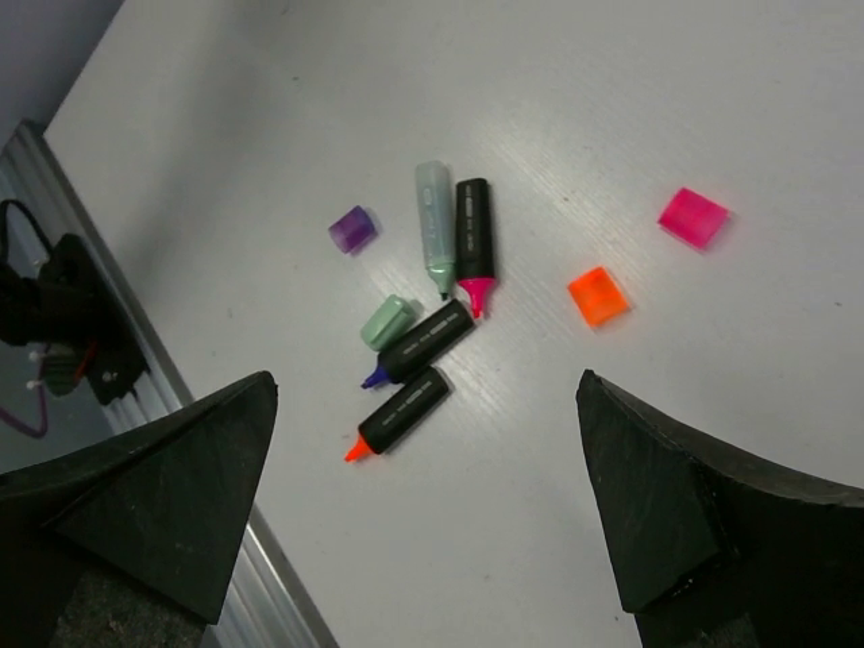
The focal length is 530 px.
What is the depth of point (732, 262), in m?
0.310
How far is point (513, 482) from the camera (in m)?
0.355
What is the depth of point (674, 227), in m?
0.317
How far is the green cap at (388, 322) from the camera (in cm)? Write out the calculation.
Physical size ≈ 4.3 cm
Opposite edges: (367, 344), (407, 304)
Size in the image = √((407 − 367)² + (344 − 304)²) = 57 px
Distance from the camera = focal length × physical size ÷ size in the image = 530 × 4.3 ÷ 57 = 40.0 cm
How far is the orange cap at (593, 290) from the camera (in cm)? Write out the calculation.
Physical size ≈ 3.2 cm
Opposite edges: (584, 274), (610, 318)
Size in the image = √((610 − 584)² + (318 − 274)²) = 51 px
Distance from the camera = focal length × physical size ÷ size in the image = 530 × 3.2 ÷ 51 = 33.3 cm
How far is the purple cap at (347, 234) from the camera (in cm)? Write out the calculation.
Physical size ≈ 3.4 cm
Opposite edges: (336, 244), (370, 217)
Size in the image = √((370 − 336)² + (244 − 217)²) = 43 px
Distance from the camera = focal length × physical size ÷ size in the image = 530 × 3.4 ÷ 43 = 41.9 cm
